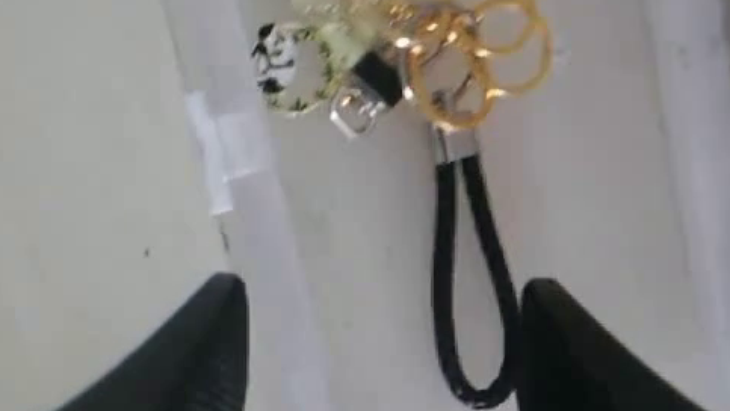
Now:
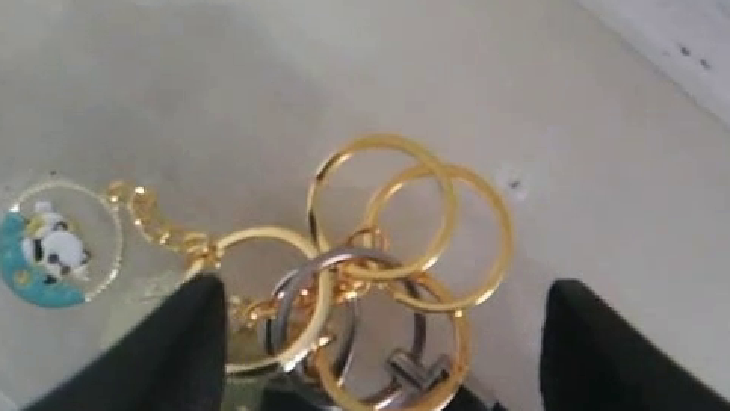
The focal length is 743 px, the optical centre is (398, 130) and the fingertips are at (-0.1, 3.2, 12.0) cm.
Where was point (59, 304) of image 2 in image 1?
out of view
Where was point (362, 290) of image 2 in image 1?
[455, 43]
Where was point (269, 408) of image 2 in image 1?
[365, 63]
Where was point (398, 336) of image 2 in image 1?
[453, 81]
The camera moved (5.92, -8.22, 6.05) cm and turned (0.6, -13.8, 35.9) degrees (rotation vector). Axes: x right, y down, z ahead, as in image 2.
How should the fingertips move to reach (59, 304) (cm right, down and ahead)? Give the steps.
In image 1: out of view, so can't triangulate
Depth by eye ~ 15.9 cm
Right of the camera = (x - centre x) * depth / focal length = (59 - 398) * 15.9 / 743 = -7.3 cm
Down from the camera = (y - centre y) * depth / focal length = (304 - 130) * 15.9 / 743 = 3.7 cm
From the fingertips = (right, down, depth) - fingertips = (-7.3, 3.7, 15.9) - (-0.1, 3.2, 12.0) = (-7.2, 0.5, 3.9) cm
Between the fingers? no
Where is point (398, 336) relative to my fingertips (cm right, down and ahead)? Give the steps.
In image 1: (453, 81)
Lens distortion: small
Corrected for the turn = (453, 81) rotated by (-0.6, 13.8, -35.9) degrees = (588, 7)
Disparity in y = 7 - 336 = -329 px
Pixels from centre = 7 - 130 = -123 px
Depth = (focal length * move down - pixels from centre * move ahead) / disparity = (743 * (-8.22) - (-123) * 6.05) / (-329) = (-6107.46 - (-744.15)) / (-329) = -5363.31 / (-329) = 16.3 cm
Right of the camera = (x - centre x) * depth / focal length = (398 - 398) * 16.3 / 743 = 0.0 cm
Down from the camera = (y - centre y) * depth / focal length = (336 - 130) * 16.3 / 743 = 4.5 cm
From the fingertips = (right, down, depth) - fingertips = (0.0, 4.5, 16.3) - (-0.1, 3.2, 12.0) = (0.1, 1.3, 4.3) cm
Between the fingers? no
